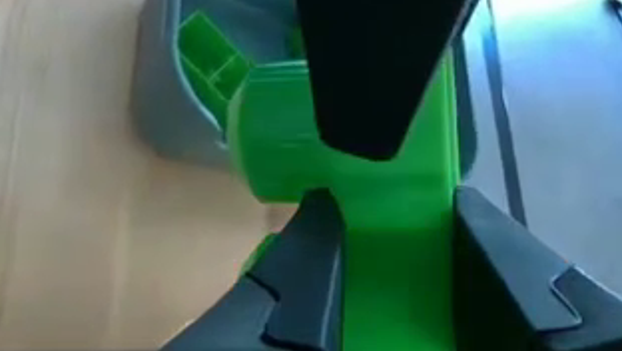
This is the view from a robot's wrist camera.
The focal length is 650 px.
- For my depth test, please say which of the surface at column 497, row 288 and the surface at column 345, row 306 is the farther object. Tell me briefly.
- I think the surface at column 345, row 306.
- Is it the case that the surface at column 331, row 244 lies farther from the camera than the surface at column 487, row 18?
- no
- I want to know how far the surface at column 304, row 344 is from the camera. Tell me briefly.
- It's about 6.2 cm away.
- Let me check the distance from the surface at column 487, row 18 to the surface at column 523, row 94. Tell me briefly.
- Somewhere around 30.4 cm.
